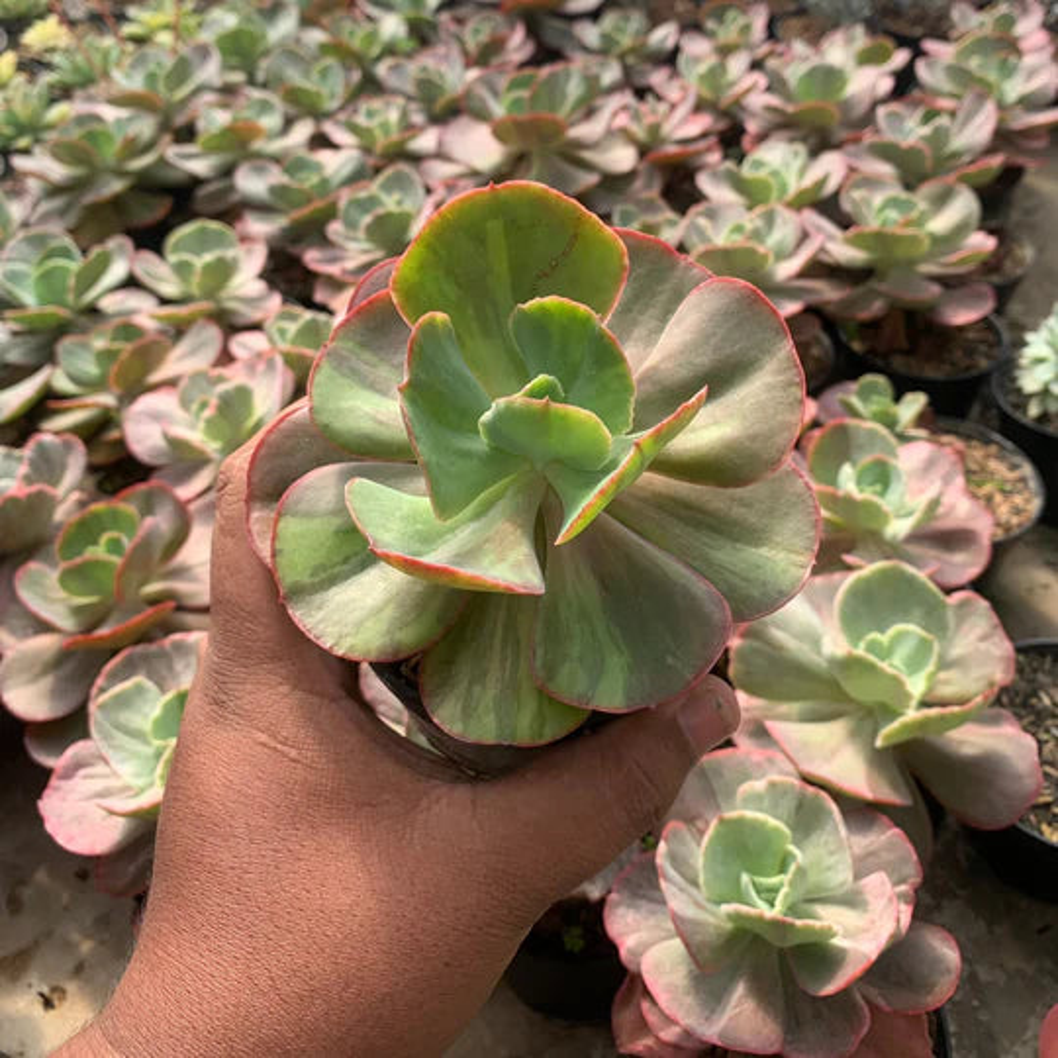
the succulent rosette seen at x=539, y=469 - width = 0.129 m.
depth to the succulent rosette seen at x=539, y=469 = 0.387 m.
